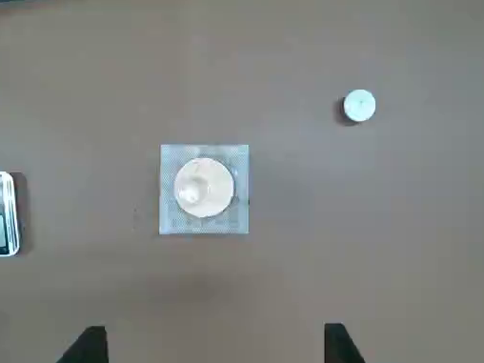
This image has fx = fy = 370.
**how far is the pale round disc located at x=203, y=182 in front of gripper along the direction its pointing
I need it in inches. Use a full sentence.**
In the pointing direction, the distance still to close between the jaws and the pale round disc located at x=203, y=182 is 14.3 inches.

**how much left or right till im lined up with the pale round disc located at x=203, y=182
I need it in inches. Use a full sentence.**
The left-right offset of the pale round disc located at x=203, y=182 with respect to the end effector is 1.7 inches left.

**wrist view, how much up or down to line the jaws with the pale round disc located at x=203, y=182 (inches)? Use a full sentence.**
On the wrist cam picture, the pale round disc located at x=203, y=182 is away from where the fingers aim, vertically, by 1.3 inches up.

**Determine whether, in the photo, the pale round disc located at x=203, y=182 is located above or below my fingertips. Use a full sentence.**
In the photo, the pale round disc located at x=203, y=182 is above the fingertips.

